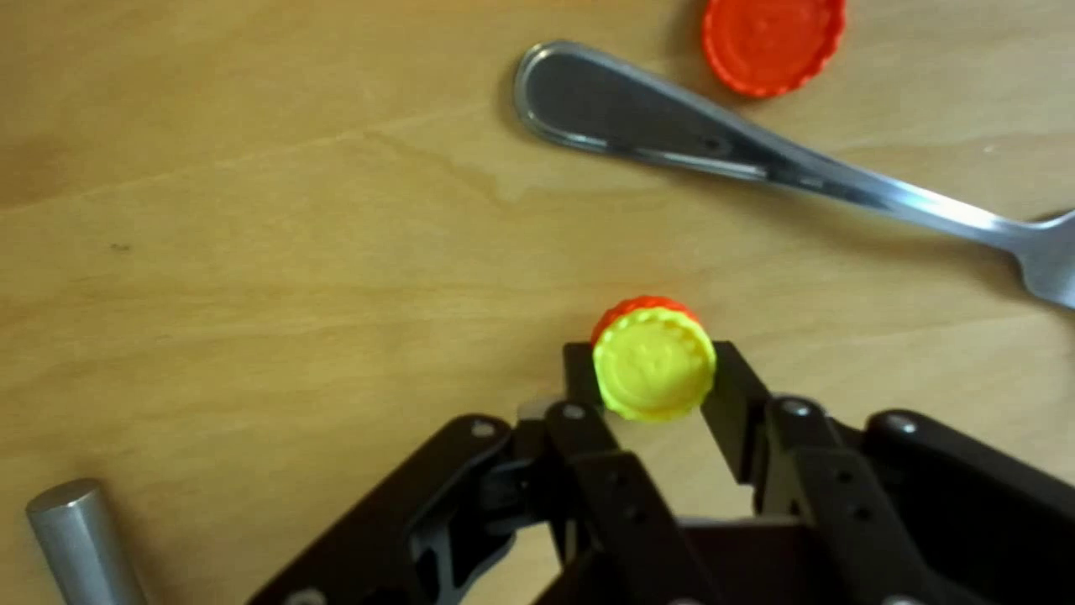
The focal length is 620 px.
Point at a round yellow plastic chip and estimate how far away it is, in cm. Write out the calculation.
Position in the image: (655, 358)
Endpoints: (641, 308), (669, 418)
Size in pixels = √((669 - 641)² + (418 - 308)²) = 114 px
Physical size ≈ 3.0 cm
Depth = focal length · physical size / size in pixels = 620 · 3.0 / 114 = 16.3 cm
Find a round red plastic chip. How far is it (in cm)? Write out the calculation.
Position in the image: (770, 39)
Endpoints: (704, 48), (836, 48)
Size in pixels = 836 - 704 = 132 px
Physical size ≈ 3.0 cm
Depth = focal length · physical size / size in pixels = 620 · 3.0 / 132 = 14.1 cm
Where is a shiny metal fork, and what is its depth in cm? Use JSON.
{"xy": [599, 106], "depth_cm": 15.5}
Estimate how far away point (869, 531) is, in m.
0.085
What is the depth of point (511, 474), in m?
0.117
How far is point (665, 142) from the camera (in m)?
0.156
